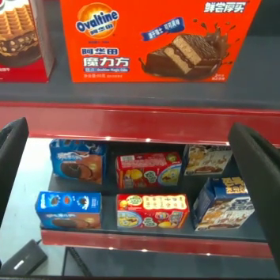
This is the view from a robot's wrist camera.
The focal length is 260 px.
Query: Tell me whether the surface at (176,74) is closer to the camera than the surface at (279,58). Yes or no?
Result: yes
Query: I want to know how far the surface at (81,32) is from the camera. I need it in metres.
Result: 0.23
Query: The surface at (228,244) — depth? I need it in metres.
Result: 0.58
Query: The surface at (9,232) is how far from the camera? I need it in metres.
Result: 1.03
